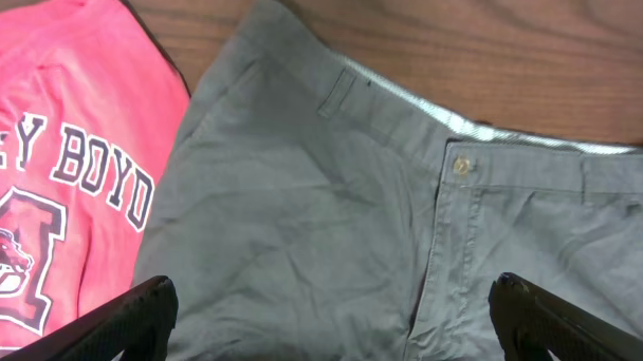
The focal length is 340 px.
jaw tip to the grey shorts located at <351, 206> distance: 20.3 cm
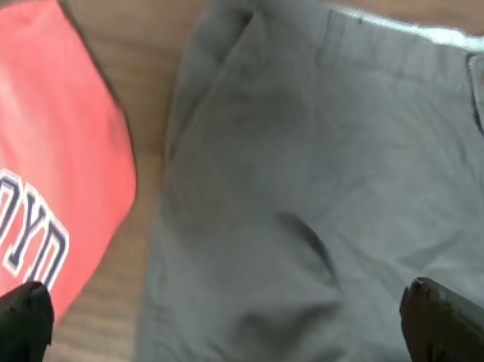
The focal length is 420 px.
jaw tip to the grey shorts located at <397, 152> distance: 23.8 cm
